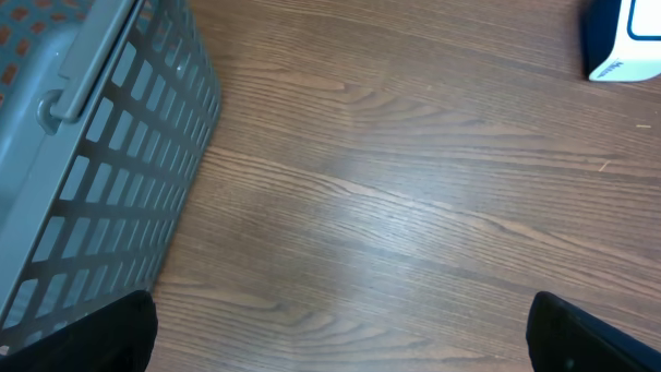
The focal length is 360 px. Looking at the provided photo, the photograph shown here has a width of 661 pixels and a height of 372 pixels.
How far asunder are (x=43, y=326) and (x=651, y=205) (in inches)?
24.93

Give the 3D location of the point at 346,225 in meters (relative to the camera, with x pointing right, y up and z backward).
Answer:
(0.020, -0.048, -0.435)

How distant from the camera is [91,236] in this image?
0.804 feet

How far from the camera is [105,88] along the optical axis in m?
0.196

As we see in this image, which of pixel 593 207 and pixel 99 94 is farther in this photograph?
pixel 593 207

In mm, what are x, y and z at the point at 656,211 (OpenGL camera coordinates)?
(415, -32, -438)

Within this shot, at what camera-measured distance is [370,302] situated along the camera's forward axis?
42.3 centimetres

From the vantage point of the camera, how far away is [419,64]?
46.5 cm

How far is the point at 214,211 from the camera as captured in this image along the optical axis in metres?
0.439

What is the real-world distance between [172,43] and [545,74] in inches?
17.83

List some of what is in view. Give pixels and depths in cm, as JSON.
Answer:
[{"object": "grey plastic lattice basket", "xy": [97, 153], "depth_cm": 22.2}]

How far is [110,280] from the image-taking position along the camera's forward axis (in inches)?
11.78

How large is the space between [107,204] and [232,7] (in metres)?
0.338

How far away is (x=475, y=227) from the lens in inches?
17.13

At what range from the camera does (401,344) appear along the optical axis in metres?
0.416

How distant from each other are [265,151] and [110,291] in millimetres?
224

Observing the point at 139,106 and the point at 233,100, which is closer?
the point at 139,106
